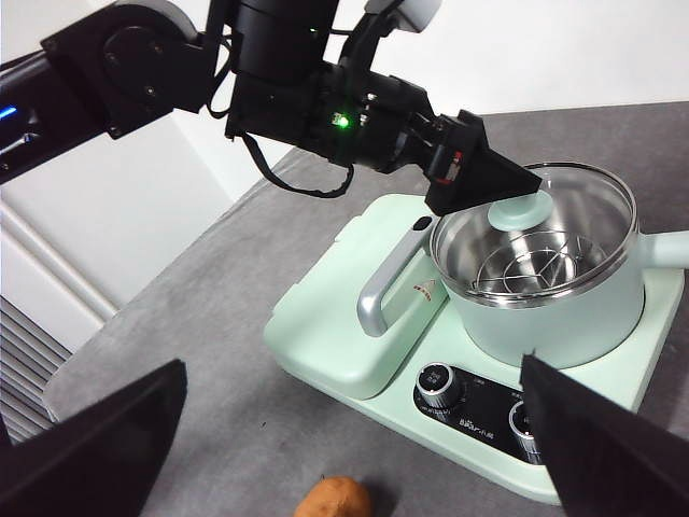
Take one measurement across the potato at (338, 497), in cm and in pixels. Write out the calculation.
Actual span: about 5.3 cm
Edges: (306, 497), (368, 497)
Span in the image = 368 - 306 = 62 px
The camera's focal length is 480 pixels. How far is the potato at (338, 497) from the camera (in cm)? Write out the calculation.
Distance from the camera = focal length * actual span / span in the image = 480 * 5.3 / 62 = 41.0 cm
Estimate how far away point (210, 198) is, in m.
1.701
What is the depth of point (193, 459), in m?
0.563
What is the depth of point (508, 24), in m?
0.725
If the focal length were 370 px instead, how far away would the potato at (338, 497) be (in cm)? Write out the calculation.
Distance from the camera = focal length * actual span / span in the image = 370 * 5.3 / 62 = 31.6 cm
